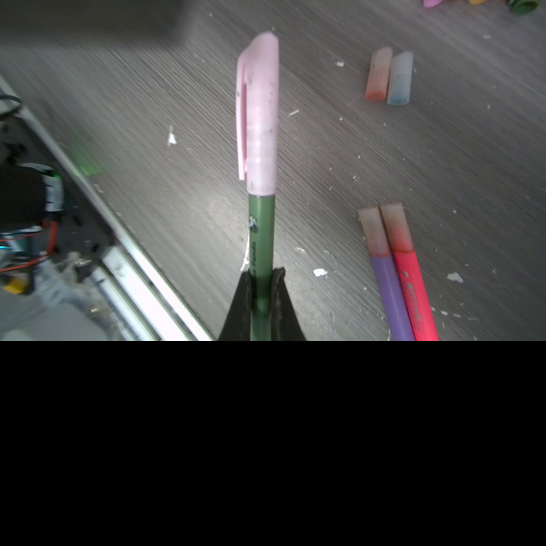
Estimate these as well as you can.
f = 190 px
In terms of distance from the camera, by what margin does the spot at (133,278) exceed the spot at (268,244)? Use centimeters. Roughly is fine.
The gap is 13 cm.
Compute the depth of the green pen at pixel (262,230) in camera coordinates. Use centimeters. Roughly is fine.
Estimated at 8 cm.
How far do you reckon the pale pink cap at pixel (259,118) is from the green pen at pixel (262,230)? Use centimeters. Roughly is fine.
Somewhere around 4 cm.
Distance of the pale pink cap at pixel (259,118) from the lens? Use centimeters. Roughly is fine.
The pale pink cap at pixel (259,118) sits about 7 cm away.
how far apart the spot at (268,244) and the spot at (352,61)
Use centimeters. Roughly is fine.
Approximately 17 cm.
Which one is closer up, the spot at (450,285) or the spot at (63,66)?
The spot at (450,285), by the look of it.
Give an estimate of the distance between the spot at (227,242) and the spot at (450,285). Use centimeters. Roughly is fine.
Somewhere around 19 cm.
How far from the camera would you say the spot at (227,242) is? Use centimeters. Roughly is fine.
Roughly 19 cm from the viewpoint.
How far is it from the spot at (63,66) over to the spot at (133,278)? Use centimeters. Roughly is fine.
25 cm or so.
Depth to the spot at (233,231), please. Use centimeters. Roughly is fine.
19 cm or so.
